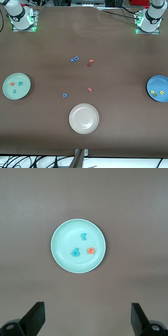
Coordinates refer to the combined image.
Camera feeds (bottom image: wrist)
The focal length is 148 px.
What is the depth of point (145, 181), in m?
0.52
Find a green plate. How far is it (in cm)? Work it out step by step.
Pixel: (65, 235)
Edges: (51, 246), (105, 246)
Size in the image = 105 - 51 = 54 px
Real size ≈ 20.0 cm
Depth = focal length · real size / size in the image = 148 · 20.0 / 54 = 54.8 cm
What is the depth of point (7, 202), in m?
0.54
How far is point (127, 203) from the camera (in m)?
0.53
